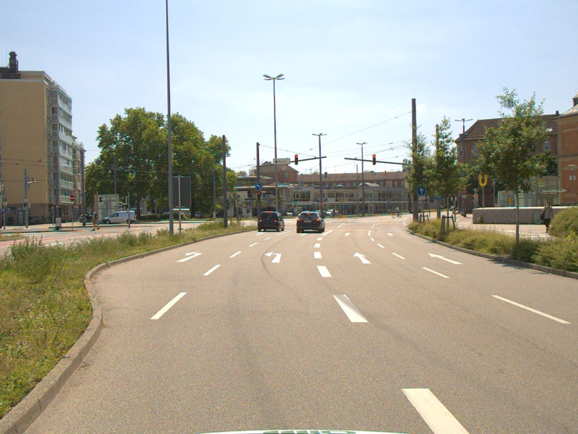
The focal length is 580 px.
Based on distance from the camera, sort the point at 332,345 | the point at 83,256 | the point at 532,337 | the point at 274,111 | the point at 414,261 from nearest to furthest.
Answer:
the point at 332,345
the point at 532,337
the point at 83,256
the point at 414,261
the point at 274,111

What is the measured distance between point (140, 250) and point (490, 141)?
13417mm

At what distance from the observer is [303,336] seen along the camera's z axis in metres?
7.40

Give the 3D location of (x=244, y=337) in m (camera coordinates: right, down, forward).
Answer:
(-0.55, 1.43, 7.30)

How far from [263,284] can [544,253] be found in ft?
28.0

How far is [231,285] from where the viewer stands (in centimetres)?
1248

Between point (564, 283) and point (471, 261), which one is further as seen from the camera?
point (471, 261)

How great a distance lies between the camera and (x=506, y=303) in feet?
33.6

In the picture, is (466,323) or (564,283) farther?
(564,283)

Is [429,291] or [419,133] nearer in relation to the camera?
[429,291]

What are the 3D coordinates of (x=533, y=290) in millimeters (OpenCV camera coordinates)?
(4973, 1430, 11991)

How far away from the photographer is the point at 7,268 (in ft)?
46.5

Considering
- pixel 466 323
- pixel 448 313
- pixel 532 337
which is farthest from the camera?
pixel 448 313

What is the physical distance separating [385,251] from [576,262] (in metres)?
9.47

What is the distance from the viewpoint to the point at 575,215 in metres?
28.7

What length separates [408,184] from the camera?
145ft

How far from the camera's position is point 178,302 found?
10196 millimetres

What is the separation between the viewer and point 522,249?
18.8m

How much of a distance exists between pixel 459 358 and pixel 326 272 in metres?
9.26

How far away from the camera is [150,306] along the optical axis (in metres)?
9.60

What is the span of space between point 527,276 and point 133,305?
9.94 meters

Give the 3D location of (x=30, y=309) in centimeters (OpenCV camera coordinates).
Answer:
(-389, 133, 873)

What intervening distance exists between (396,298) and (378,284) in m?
2.42
